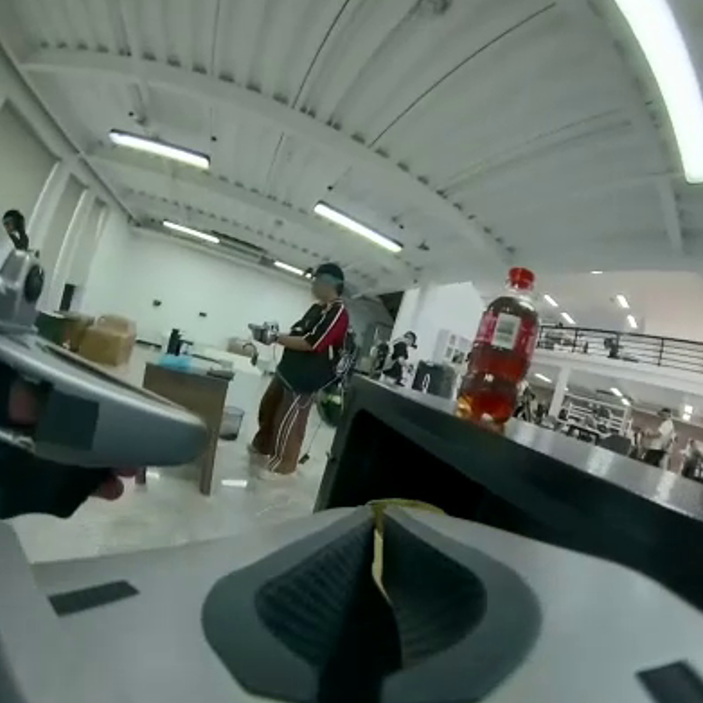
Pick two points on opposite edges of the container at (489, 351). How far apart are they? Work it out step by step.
Real size ≈ 5.8 cm
Edges: (476, 337), (532, 356)
Size in the image = √((532 − 476)² + (356 − 337)²) = 59 px
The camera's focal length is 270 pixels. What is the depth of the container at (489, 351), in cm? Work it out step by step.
Depth = focal length × real size ÷ size in the image = 270 × 5.8 ÷ 59 = 26.5 cm
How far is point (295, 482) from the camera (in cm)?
193.6
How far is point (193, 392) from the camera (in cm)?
130.8
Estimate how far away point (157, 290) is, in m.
4.036
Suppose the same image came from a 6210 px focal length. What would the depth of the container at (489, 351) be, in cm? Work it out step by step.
Depth = focal length × real size ÷ size in the image = 6210 × 5.8 ÷ 59 = 610.5 cm
